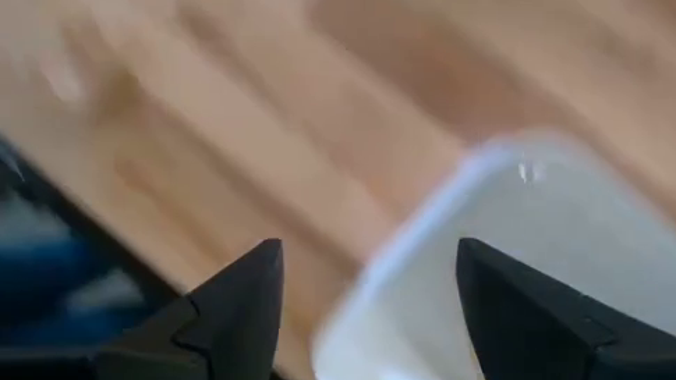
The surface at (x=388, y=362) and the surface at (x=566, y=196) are 0.142 metres apart.
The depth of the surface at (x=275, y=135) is 0.260 metres.
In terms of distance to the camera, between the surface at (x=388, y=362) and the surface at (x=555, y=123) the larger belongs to the surface at (x=388, y=362).
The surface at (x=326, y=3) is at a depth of 0.238 metres.
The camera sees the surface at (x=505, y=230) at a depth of 0.245 metres.
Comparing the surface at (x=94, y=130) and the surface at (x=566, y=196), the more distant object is the surface at (x=94, y=130).
